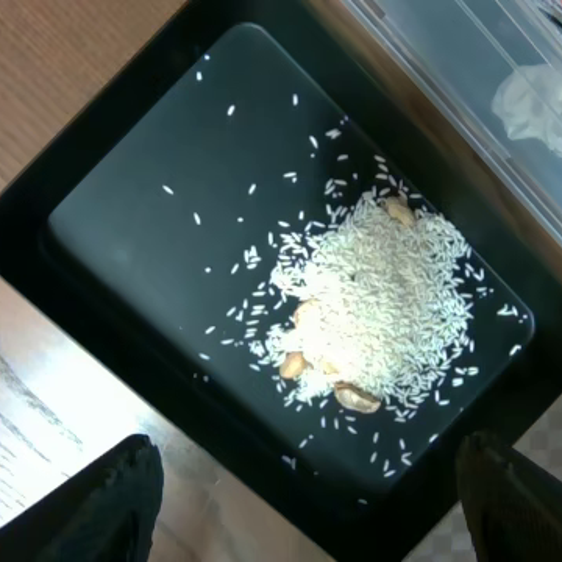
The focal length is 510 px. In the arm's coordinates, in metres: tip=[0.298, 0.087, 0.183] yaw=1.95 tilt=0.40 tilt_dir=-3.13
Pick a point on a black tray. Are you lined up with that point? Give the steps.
Black tray: pixel (99, 244)
Spot straight below the gripper: (252, 312)
Error right in the picture: about -0.081 m
Error up in the picture: about 0.037 m
Picture right, in the arm's axes = (cos(yaw), sin(yaw)) = (cos(1.95), sin(1.95)) = (-0.370, 0.929)
Picture up, in the arm's axes = (-sin(yaw), cos(yaw)) = (-0.929, -0.370)
Move = error right * picture right + error up * picture up = -0.081 * (-0.370, 0.929) + 0.037 * (-0.929, -0.370) = (-0.004, -0.089) m
New position = tip + move = (0.298, 0.087) + (-0.004, -0.089) = (0.294, -0.002) m
Length of the move = sqrt((-0.004)^2 + (-0.089)^2) = 0.089 m
Lined up (within 0.02 m)? 0.089 >= 0.02, so no
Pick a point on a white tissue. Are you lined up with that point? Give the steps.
White tissue: pixel (542, 106)
Spot straight below the gripper: (252, 312)
Error right in the picture: about 0.134 m
Error up in the picture: about 0.105 m
Picture right, in the arm's axes = (cos(yaw), sin(yaw)) = (cos(1.95), sin(1.95)) = (-0.370, 0.929)
Picture up, in the arm's axes = (-sin(yaw), cos(yaw)) = (-0.929, -0.370)
Move = error right * picture right + error up * picture up = 0.134 * (-0.370, 0.929) + 0.105 * (-0.929, -0.370) = (-0.147, 0.086) m
New position = tip + move = (0.298, 0.087) + (-0.147, 0.086) = (0.151, 0.173) m
Length of the move = sqrt((-0.147)^2 + 0.086^2) = 0.170 m
Lined up (within 0.02 m)? 0.170 >= 0.02, so no
